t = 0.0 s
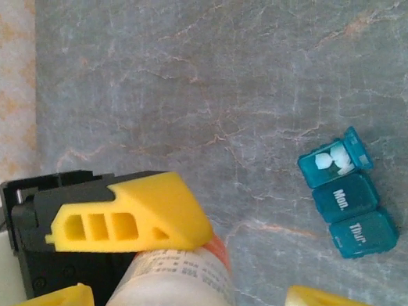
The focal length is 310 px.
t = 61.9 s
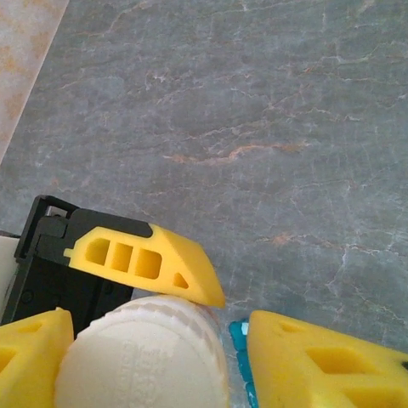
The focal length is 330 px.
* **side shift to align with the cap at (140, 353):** left by 0.5 cm
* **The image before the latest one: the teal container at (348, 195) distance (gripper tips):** 17.5 cm
